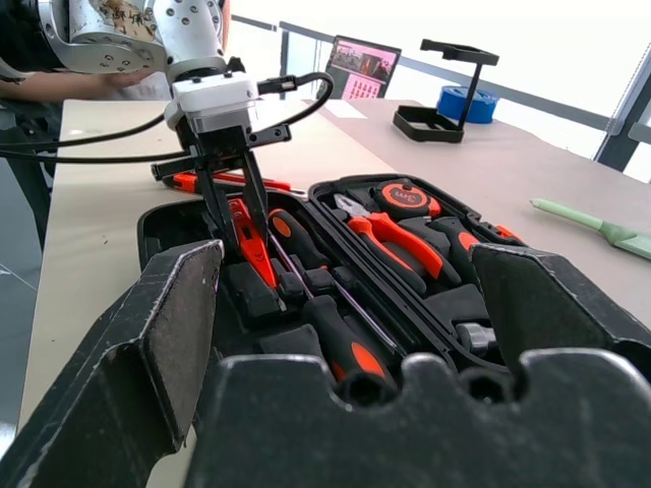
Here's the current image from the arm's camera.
What distance separates the spot at pixel x=453, y=96 from the camera, in centimetres? Leave out the unit.

74.0

Which is closest to the camera between the spot at pixel x=403, y=165 and the spot at pixel x=381, y=113?

spot at pixel x=403, y=165

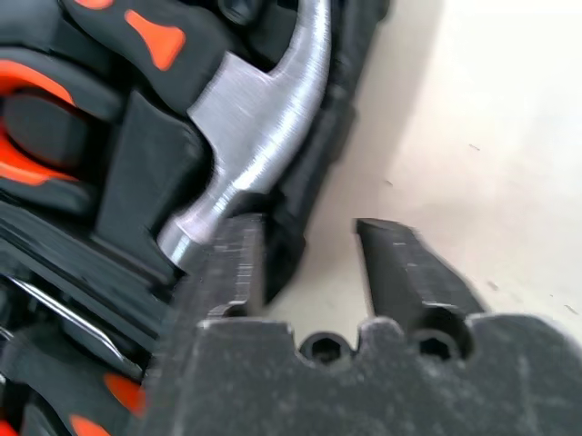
What distance separates the spot at pixel x=414, y=294 from the camera, in centimetres? Leave out the unit.

6.7

Which is closest to the camera between the spot at pixel x=532, y=75 and the spot at pixel x=451, y=375?

spot at pixel x=451, y=375

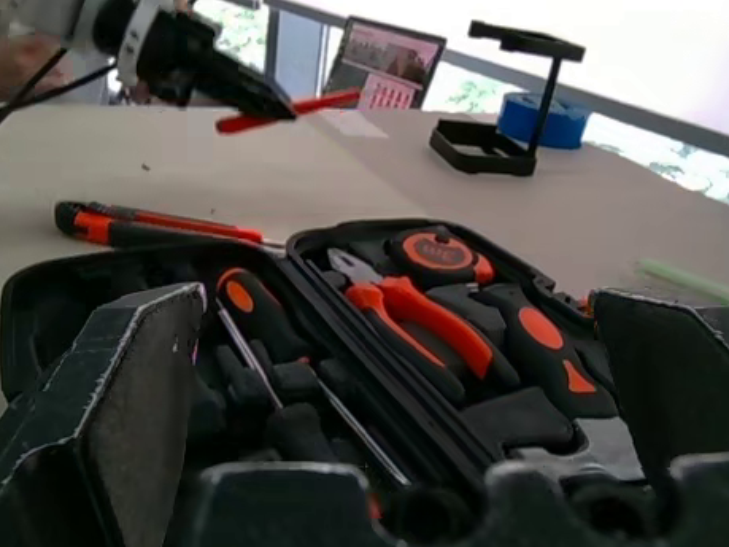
What distance separates the spot at pixel x=510, y=40 from the camera, in centimetres? Leave out the unit.

59.4

Which is closest to the camera between the spot at pixel x=448, y=279 and the spot at pixel x=381, y=62?

spot at pixel x=448, y=279

